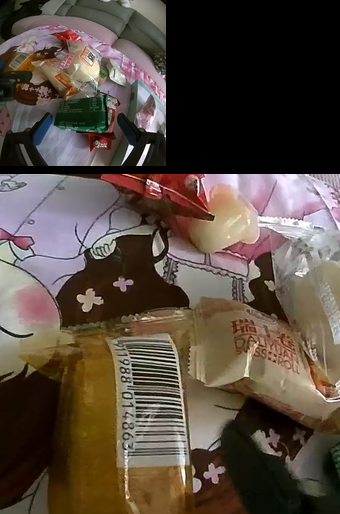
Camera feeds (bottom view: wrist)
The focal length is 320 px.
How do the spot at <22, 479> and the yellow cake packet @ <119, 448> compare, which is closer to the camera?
The yellow cake packet @ <119, 448>.
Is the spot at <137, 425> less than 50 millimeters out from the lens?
No.
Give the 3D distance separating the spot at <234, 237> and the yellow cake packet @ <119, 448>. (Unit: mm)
163 millimeters.
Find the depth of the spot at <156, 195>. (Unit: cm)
17.6 centimeters.
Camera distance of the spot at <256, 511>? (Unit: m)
0.089 meters.
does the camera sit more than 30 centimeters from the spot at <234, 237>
No.
